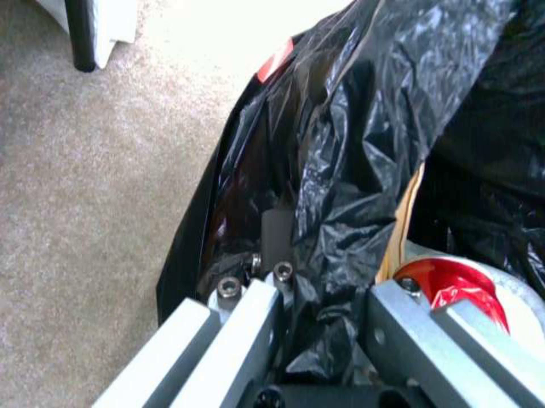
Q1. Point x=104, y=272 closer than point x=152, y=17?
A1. yep

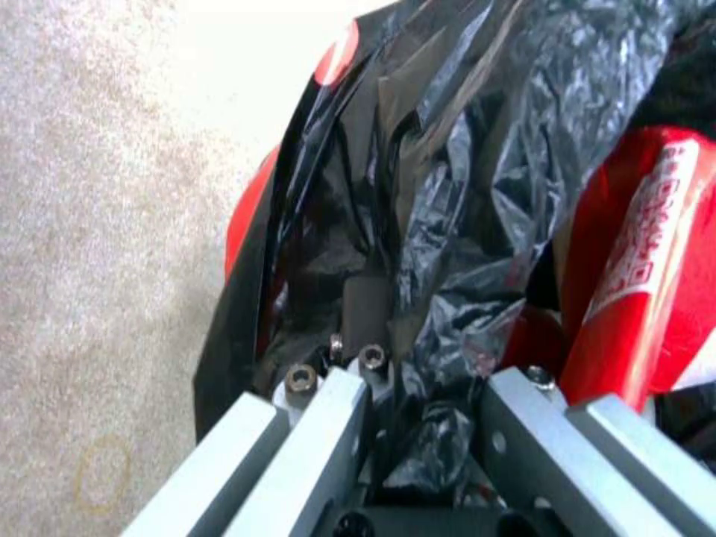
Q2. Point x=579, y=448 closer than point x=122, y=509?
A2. yep

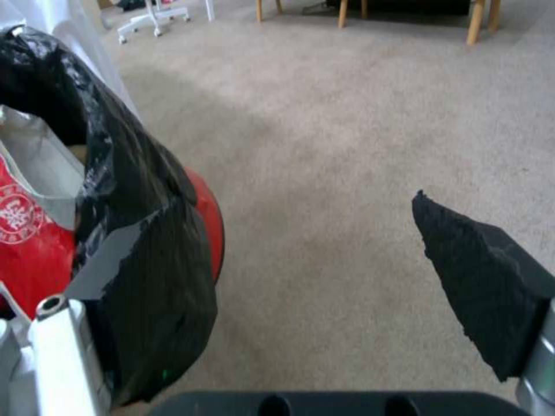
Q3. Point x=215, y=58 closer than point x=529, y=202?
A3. nope

